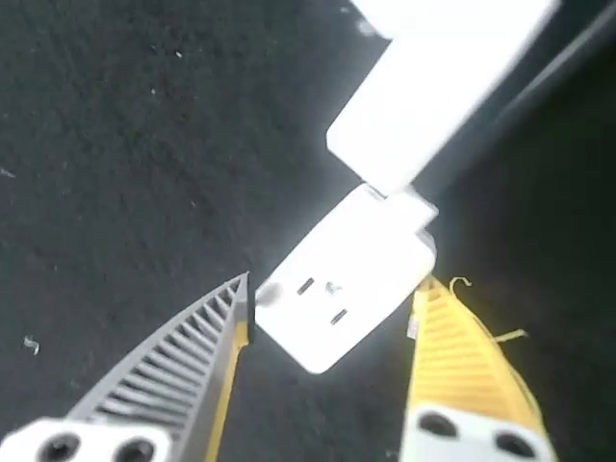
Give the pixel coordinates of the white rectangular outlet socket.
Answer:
(352, 279)

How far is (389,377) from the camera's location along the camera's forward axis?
0.458ft

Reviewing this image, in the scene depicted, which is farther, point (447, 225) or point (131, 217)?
point (131, 217)

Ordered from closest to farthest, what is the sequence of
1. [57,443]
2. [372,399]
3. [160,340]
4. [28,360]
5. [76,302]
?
1. [57,443]
2. [160,340]
3. [372,399]
4. [76,302]
5. [28,360]

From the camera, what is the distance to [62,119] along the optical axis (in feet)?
0.482

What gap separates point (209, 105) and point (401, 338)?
9.1cm

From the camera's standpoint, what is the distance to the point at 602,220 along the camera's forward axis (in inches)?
4.25

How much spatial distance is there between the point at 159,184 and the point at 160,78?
0.033 metres

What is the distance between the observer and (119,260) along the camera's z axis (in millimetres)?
157

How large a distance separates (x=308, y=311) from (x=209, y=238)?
4.1 cm

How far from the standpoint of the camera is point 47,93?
0.479 feet

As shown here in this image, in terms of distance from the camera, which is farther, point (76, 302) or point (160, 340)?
point (76, 302)

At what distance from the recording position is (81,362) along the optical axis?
0.180 metres

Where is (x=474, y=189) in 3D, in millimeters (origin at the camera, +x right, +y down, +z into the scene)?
(47, -9, 116)

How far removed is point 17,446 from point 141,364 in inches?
1.01

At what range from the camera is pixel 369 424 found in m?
0.148

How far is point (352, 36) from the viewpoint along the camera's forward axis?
0.114 metres

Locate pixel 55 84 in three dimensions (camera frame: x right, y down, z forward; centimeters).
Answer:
(-7.9, -4.6, 14.4)
